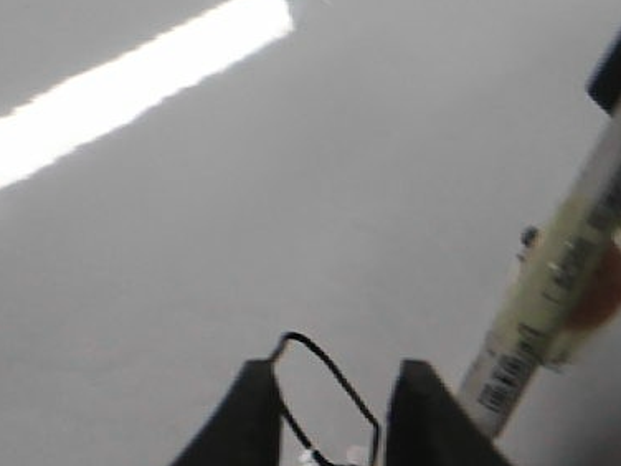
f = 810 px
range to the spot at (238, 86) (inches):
13
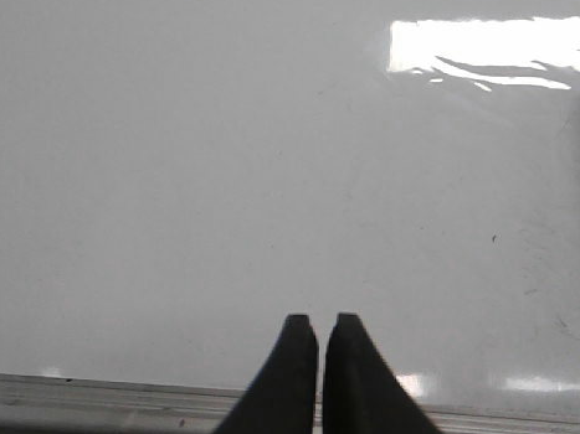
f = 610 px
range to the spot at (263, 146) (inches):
11
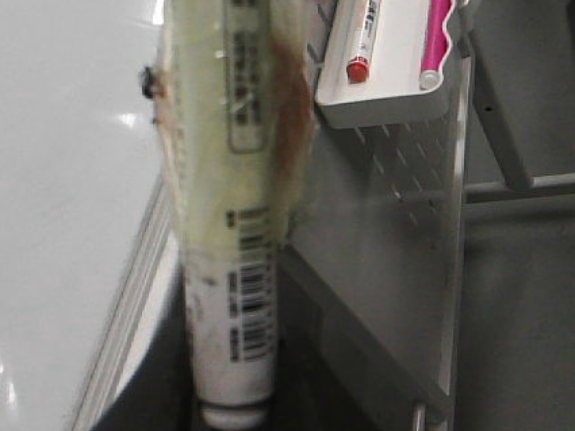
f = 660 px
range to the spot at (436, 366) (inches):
24
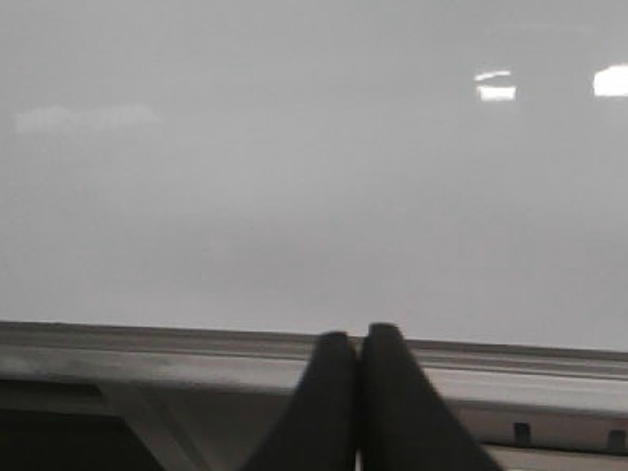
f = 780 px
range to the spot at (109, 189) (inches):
10
